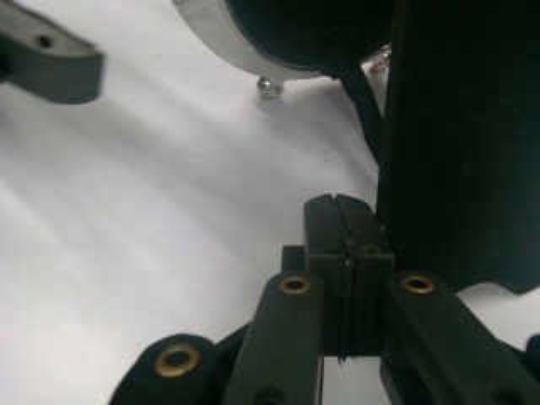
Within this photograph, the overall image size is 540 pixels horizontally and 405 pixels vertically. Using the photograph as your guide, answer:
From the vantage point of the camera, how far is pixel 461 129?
0.268ft

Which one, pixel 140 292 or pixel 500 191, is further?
pixel 140 292

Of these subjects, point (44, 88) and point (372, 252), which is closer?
point (372, 252)

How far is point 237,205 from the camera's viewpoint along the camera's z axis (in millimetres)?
142

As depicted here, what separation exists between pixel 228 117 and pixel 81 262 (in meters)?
0.083

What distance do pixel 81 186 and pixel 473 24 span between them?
0.480 ft

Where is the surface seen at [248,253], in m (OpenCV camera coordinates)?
(-0.007, 0.018, 0.130)

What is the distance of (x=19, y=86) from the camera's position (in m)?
0.099

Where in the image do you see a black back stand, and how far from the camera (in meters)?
(473, 142), 0.082 meters

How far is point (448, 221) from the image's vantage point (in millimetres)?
84

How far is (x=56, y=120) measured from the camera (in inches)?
6.81

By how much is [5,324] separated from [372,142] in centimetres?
14.3

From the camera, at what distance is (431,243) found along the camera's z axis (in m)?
0.084

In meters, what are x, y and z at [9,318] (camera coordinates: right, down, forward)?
(-0.082, 0.037, 0.124)

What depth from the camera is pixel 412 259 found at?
3.30 inches

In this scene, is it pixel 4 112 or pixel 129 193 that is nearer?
pixel 129 193

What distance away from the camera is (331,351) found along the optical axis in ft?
0.247

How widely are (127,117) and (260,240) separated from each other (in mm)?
89
